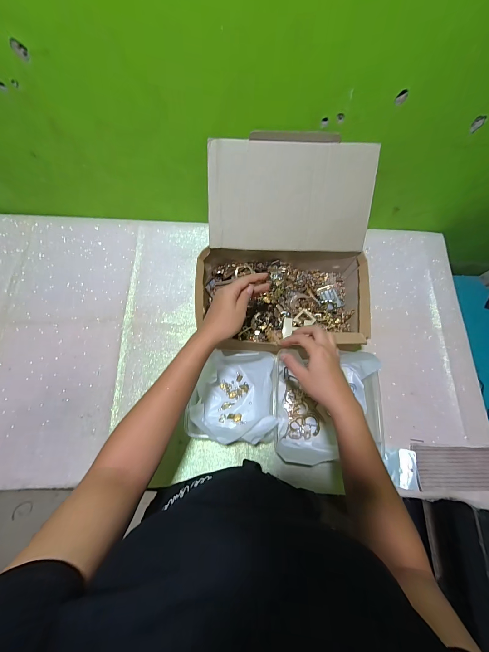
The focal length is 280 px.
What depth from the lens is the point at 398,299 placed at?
0.658 metres

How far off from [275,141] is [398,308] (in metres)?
0.446

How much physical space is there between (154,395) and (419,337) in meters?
0.585

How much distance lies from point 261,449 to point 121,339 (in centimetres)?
37.7

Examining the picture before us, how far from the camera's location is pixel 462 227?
707mm

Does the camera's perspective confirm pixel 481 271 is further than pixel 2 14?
Yes

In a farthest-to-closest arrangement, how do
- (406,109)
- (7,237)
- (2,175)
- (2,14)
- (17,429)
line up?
(7,237), (2,175), (17,429), (406,109), (2,14)

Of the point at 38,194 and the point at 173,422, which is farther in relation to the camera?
the point at 38,194

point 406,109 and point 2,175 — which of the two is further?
point 2,175

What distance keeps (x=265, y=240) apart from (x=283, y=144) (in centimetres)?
17.2

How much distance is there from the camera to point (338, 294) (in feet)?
2.137

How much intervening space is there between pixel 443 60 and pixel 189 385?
2.004ft

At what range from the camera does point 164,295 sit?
25.21 inches

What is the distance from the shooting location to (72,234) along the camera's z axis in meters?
0.684

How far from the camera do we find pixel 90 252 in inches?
26.50

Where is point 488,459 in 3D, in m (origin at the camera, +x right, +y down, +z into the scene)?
(0.470, 0.257, 0.531)

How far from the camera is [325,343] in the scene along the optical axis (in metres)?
0.408

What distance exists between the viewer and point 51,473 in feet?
1.674

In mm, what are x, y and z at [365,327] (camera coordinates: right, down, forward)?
(233, 2, 531)

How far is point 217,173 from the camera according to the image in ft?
1.697

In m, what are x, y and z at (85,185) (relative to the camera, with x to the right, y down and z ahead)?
(-0.345, -0.306, 0.600)

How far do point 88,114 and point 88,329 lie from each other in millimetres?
407

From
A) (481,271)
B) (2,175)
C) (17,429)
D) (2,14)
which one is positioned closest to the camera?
(2,14)
